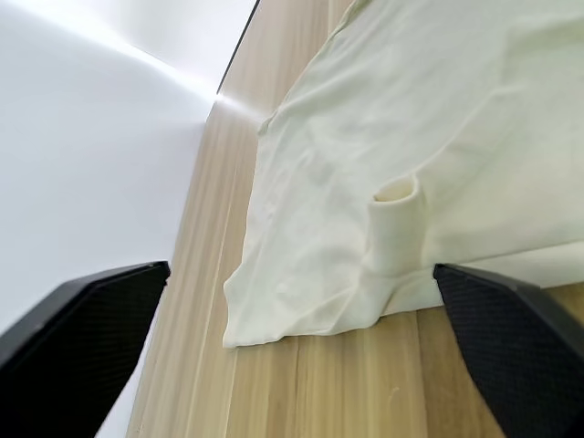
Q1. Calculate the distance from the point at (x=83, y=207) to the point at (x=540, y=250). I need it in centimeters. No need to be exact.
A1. 80 centimeters

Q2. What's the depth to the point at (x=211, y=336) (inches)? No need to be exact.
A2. 14 inches

